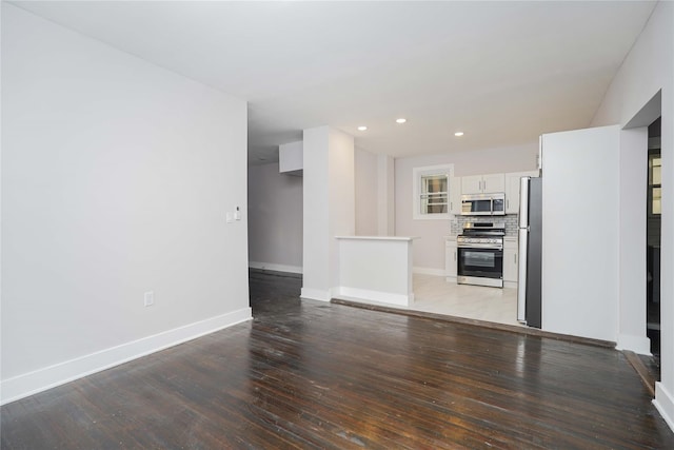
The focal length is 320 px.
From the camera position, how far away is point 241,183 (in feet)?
12.3

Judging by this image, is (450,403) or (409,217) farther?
(409,217)

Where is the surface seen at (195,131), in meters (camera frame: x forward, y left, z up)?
(3.23, 1.44, 0.95)

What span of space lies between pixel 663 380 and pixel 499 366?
3.07ft

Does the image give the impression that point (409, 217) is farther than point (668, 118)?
Yes

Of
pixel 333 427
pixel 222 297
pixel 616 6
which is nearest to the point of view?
pixel 333 427

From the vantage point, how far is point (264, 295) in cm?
505

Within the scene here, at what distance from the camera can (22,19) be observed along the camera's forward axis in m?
2.12

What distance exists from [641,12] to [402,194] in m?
5.15

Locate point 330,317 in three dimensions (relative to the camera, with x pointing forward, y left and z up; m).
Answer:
(3.86, 0.08, -1.12)

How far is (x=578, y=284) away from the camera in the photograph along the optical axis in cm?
306

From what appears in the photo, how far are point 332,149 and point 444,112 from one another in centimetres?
162

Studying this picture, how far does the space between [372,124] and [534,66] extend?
2.16m

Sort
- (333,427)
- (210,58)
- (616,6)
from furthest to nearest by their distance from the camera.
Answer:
1. (210,58)
2. (616,6)
3. (333,427)

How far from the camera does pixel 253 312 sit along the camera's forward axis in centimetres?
408

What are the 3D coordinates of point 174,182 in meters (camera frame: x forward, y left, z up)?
(3.05, 1.56, 0.40)

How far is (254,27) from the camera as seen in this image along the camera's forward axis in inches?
92.2

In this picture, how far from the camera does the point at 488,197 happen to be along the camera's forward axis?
586 centimetres

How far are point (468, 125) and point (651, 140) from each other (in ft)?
7.14

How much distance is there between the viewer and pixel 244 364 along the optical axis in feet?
8.50

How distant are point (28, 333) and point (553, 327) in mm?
4405

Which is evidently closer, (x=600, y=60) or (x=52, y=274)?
(x=52, y=274)

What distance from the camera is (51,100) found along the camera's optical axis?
2.26 meters
